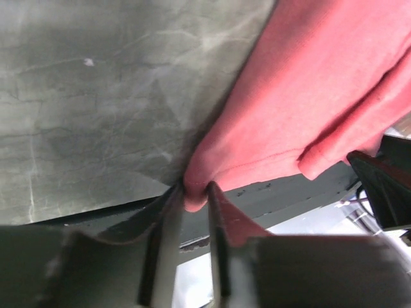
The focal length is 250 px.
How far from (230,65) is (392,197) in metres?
0.210

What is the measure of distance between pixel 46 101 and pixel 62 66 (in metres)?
0.013

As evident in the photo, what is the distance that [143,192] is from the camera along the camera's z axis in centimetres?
13.8

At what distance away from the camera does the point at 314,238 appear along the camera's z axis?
1.29 inches

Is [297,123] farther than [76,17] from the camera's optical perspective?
Yes

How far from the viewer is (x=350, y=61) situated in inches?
5.01

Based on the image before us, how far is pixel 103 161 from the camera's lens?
0.105m

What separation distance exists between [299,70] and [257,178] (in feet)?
0.303

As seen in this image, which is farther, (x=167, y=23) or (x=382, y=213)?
(x=382, y=213)

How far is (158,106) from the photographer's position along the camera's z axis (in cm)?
9.8

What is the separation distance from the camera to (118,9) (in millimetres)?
66

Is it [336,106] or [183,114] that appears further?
[336,106]

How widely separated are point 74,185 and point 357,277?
108 mm

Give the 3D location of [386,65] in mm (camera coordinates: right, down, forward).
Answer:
(105, -52, 144)

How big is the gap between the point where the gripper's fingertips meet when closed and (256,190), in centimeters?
8.2

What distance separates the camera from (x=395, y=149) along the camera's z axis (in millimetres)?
244

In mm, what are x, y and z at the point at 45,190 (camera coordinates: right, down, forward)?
(-65, 14, 102)

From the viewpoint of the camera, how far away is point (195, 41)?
0.084 metres

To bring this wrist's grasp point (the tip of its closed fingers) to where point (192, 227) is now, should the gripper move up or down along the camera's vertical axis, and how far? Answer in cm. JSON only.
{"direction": "down", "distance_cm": 3.9}

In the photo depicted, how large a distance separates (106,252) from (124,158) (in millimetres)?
71

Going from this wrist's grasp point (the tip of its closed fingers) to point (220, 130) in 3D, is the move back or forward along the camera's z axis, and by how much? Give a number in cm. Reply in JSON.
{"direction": "back", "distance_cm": 3.2}

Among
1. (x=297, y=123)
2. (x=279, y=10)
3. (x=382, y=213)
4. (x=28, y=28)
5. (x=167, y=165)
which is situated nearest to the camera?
(x=28, y=28)

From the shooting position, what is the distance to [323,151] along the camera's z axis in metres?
0.182

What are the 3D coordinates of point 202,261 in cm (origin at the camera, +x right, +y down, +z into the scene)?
(-0.2, 12.5, 29.5)

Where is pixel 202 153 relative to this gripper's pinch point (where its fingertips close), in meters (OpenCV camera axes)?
(0.005, -0.019, -0.025)

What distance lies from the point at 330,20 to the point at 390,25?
58mm

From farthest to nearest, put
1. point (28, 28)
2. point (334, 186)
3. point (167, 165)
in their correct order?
point (334, 186)
point (167, 165)
point (28, 28)
